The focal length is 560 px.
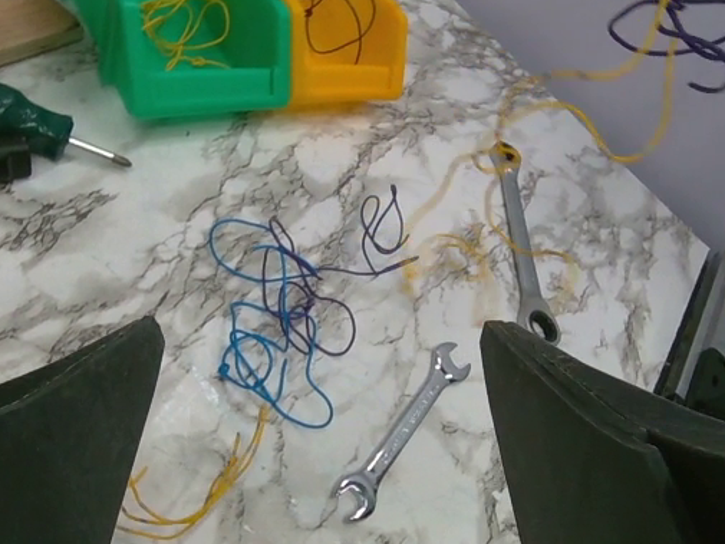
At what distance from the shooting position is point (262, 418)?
1.042 ft

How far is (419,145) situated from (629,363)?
0.270m

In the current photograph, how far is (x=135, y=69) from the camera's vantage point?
340 millimetres

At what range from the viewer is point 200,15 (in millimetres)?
450

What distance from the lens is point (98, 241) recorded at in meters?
0.326

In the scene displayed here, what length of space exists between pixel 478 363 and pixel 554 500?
0.318 m

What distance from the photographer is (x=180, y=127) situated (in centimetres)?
40.1

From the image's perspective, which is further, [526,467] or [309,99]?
[309,99]

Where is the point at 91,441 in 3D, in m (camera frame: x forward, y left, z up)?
(0.105, 0.051, -0.032)

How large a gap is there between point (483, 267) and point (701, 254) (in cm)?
35.7

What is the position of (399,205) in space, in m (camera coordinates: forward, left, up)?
(0.466, -0.031, 0.055)

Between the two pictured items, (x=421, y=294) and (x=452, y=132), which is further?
(x=452, y=132)

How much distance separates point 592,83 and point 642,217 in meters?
0.180

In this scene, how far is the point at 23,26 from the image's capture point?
0.367 meters

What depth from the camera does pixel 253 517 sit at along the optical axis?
0.945 feet

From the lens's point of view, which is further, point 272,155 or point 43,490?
point 272,155

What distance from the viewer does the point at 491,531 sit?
34.8cm
